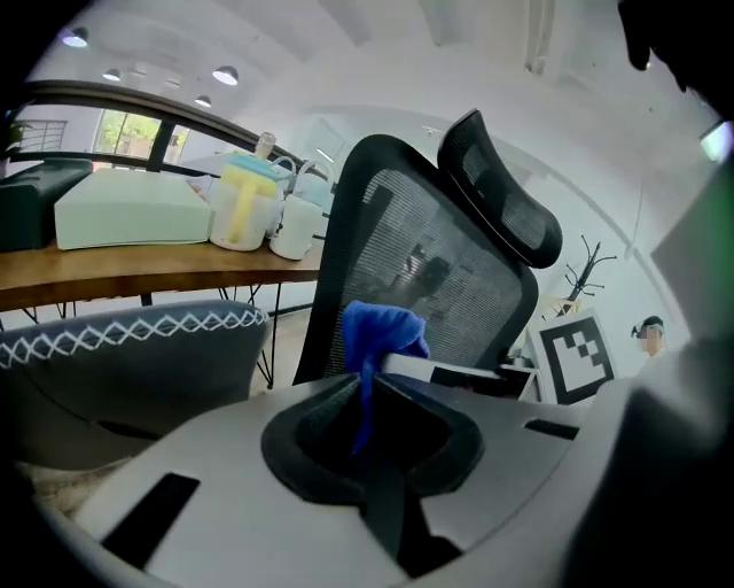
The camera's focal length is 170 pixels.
straight-line distance the cloth near 377,329 to the point at 305,185: 317 mm
depth order the point at 305,185 vs the cloth near 377,329 - farther: the point at 305,185
depth reading for the point at 383,286: 251 mm
